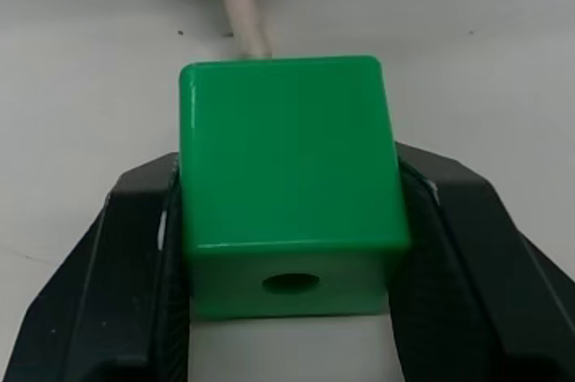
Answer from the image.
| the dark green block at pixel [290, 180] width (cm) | 2.6 |
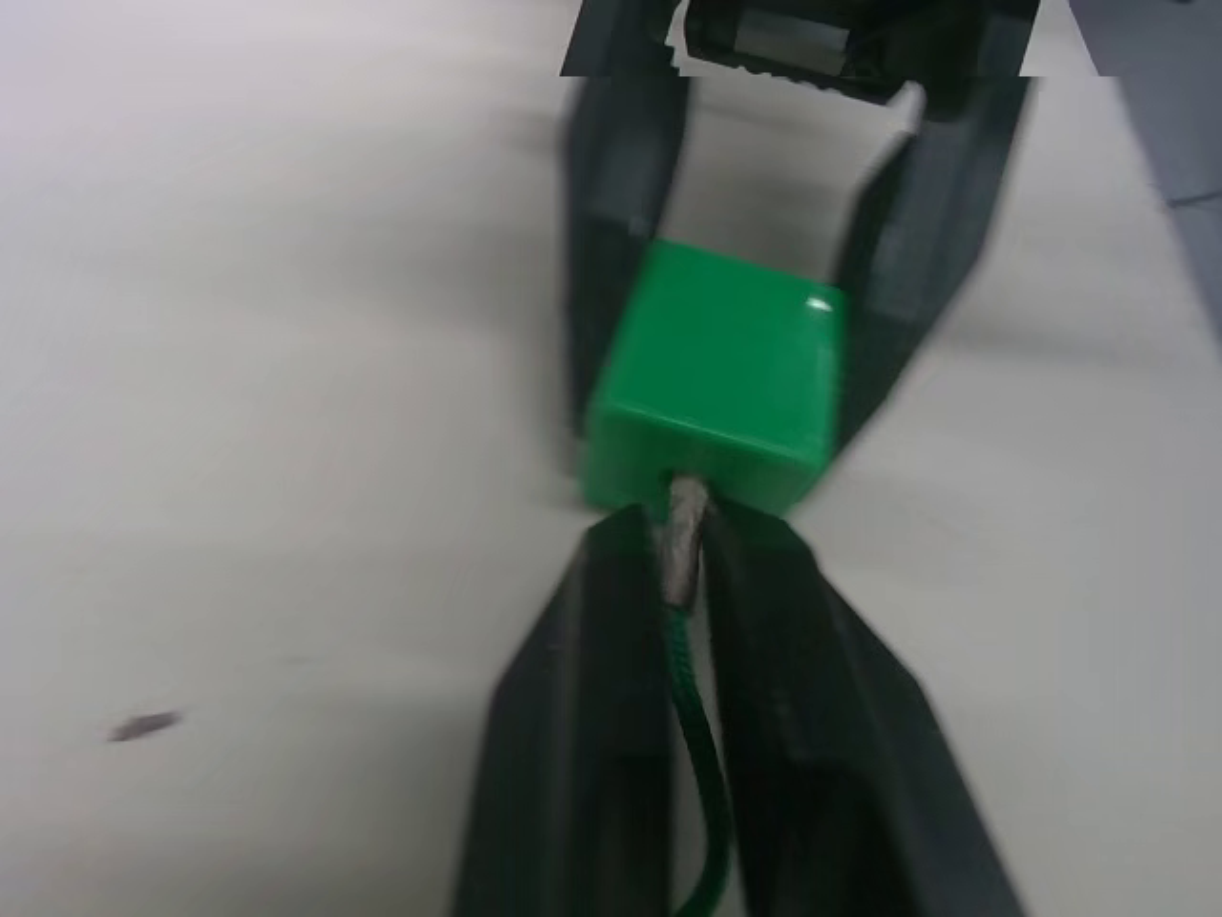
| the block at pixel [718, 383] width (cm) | 3.1 |
